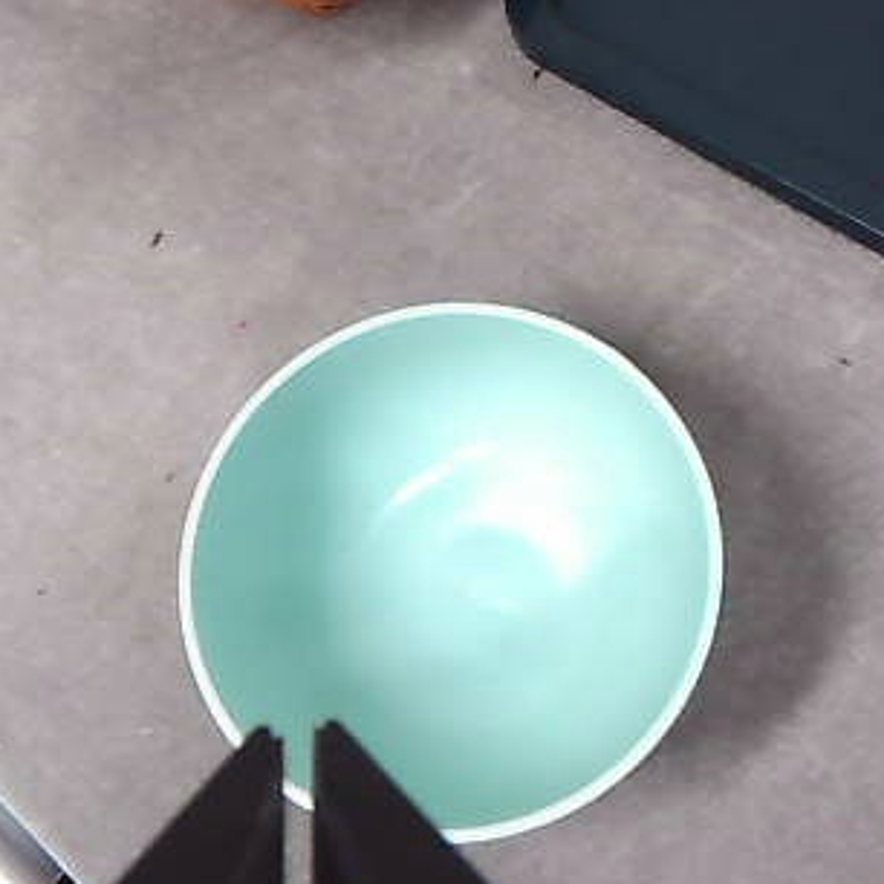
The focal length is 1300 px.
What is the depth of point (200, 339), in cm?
38.3
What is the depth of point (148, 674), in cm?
35.9
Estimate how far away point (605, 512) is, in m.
0.32
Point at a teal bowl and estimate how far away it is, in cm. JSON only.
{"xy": [457, 567], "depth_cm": 33.2}
